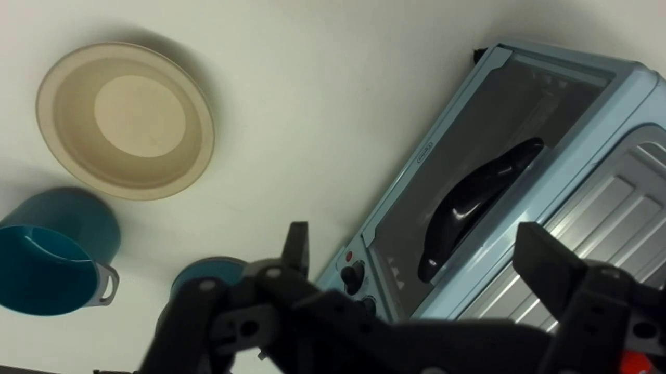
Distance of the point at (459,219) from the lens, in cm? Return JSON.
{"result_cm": 28.2}
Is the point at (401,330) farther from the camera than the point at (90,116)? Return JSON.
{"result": false}
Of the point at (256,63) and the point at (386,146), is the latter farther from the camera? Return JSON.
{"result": true}
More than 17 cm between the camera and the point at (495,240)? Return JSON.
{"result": true}
